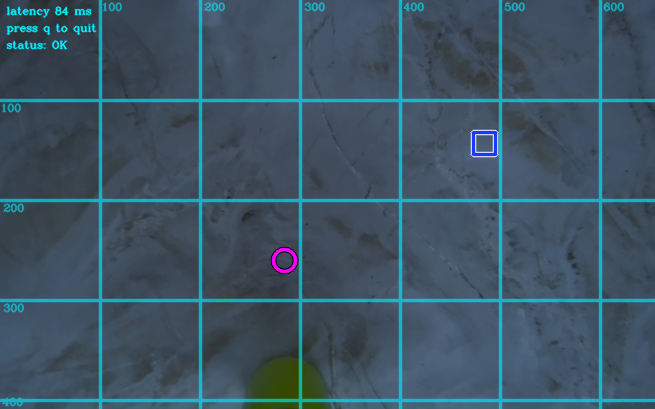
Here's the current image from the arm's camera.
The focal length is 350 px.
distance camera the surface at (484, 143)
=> 13.9cm
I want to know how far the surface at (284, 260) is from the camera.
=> 12.5cm
